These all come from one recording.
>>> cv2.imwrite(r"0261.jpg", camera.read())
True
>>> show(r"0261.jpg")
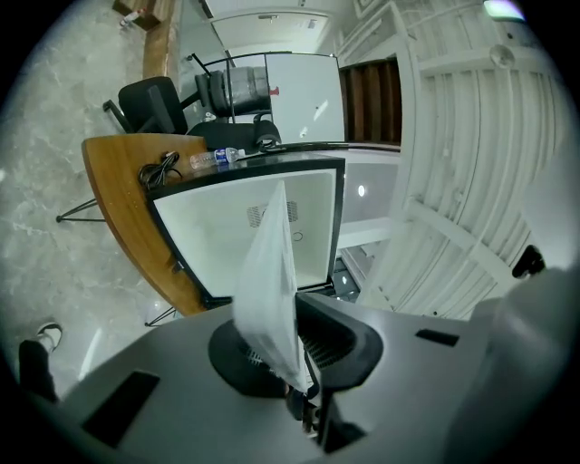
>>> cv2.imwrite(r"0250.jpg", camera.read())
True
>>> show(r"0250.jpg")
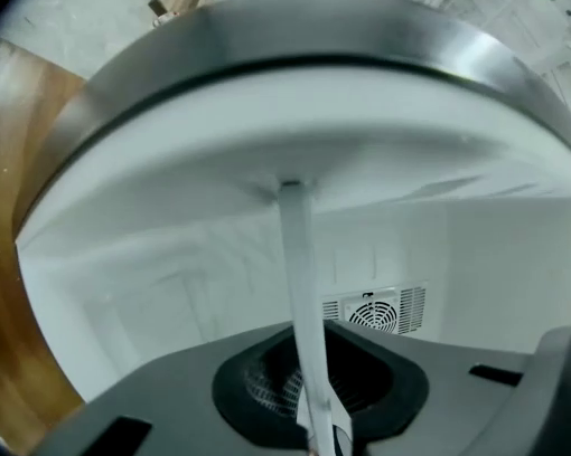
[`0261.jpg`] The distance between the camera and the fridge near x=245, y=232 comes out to 0.52 metres.
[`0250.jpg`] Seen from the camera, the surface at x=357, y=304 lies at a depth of 0.22 metres.
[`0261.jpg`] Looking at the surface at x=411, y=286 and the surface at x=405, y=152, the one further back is the surface at x=411, y=286.
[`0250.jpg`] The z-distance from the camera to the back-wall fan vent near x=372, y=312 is 0.21 metres.
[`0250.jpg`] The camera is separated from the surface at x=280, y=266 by 0.23 metres.
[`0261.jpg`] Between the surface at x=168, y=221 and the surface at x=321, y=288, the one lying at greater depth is the surface at x=321, y=288.
